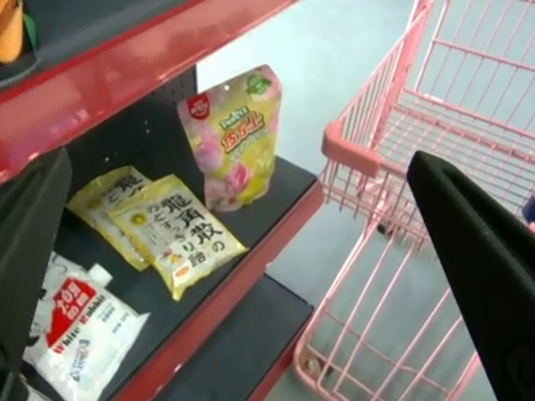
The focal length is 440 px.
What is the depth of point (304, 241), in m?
1.241
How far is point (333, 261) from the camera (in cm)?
120.5
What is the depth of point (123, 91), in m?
0.276
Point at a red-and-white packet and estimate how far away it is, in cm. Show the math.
Position in the image: (86, 325)
Endpoints: (44, 378), (108, 274)
Apparent span = sqrt((108 - 44)**2 + (378 - 274)**2) = 122 px
Physical span ~ 14.6 cm
Distance = focal length * physical span / apparent span = 440 * 14.6 / 122 = 52.7 cm
